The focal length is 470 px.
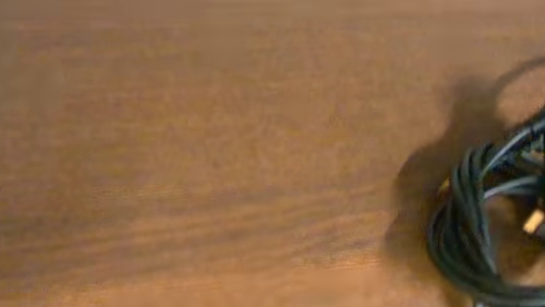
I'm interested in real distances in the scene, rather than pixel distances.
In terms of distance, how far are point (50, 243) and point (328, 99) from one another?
7.49 inches

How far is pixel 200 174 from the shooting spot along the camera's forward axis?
283 mm

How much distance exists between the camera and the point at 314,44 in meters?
0.331

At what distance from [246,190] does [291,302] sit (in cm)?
7.1

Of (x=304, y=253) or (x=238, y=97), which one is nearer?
(x=304, y=253)

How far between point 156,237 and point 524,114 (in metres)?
0.256

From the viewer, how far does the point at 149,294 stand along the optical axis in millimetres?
250

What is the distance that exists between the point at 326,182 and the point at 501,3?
0.690ft

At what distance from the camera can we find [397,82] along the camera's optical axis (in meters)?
0.320

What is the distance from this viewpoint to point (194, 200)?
0.275 meters

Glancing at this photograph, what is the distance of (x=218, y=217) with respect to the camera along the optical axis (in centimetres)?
27.1

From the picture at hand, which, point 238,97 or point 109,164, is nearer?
point 109,164

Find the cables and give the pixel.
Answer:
[535,226]

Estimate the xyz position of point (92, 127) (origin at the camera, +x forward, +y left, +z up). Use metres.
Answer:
(0.294, 0.112, 0.016)

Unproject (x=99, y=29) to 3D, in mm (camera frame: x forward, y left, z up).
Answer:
(329, 118, 85)

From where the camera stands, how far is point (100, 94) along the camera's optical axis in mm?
305

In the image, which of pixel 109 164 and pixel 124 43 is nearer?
pixel 109 164

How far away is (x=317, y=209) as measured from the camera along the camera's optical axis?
0.276 metres
